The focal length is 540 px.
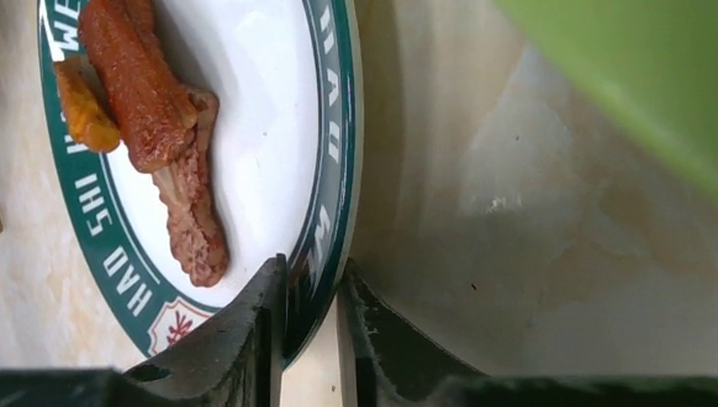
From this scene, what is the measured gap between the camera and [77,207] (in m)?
0.226

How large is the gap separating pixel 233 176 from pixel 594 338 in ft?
0.372

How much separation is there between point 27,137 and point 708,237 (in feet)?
1.285

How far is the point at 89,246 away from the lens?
0.739 feet

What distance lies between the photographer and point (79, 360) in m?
0.353

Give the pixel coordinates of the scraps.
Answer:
(156,130)

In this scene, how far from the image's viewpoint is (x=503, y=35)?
0.351ft

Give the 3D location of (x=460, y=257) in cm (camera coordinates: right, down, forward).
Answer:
(2.3, 1.2, 12.4)

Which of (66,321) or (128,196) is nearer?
(128,196)

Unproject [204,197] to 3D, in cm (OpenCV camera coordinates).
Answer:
(-5.2, -0.2, 17.5)

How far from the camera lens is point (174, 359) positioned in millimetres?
77

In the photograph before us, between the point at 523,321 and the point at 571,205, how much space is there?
0.028m

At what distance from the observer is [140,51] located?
165 millimetres

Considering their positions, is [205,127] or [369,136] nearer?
[369,136]

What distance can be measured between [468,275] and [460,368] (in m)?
0.045

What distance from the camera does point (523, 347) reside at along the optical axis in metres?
0.117

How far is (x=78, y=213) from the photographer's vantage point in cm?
22.6

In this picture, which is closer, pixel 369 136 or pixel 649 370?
pixel 649 370
